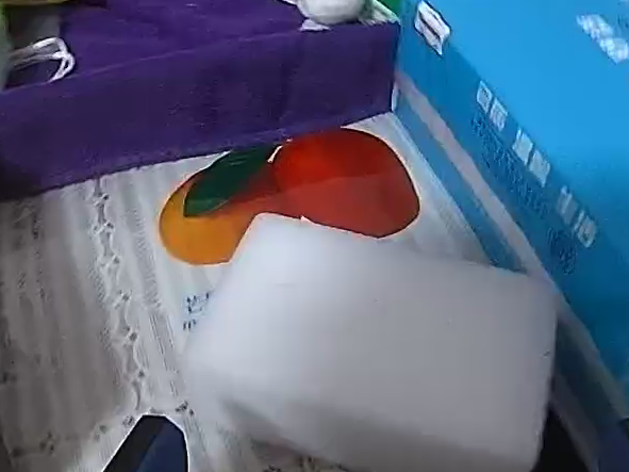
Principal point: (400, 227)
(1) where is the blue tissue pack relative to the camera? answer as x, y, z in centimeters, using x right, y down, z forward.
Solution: (5.0, -2.3, 15.0)
